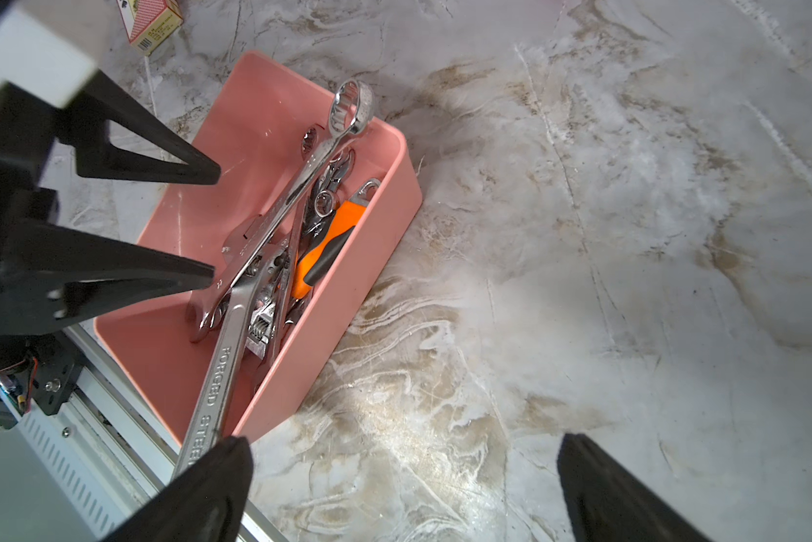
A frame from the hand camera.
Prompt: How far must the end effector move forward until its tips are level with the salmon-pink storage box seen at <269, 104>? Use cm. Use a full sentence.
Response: In the pointing direction, the distance still to close between the jaws and the salmon-pink storage box seen at <269, 104> is 23.2cm.

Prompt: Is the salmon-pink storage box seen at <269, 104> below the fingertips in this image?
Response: No.

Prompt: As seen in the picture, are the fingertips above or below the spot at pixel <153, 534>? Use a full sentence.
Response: In the picture, the fingertips are above the spot at pixel <153, 534>.

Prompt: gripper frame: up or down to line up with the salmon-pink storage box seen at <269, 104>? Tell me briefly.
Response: Move up.

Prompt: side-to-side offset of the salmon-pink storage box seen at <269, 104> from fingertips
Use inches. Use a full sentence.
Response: The left/right displacement of the salmon-pink storage box seen at <269, 104> relative to the tool tip is 4.6in to the left.

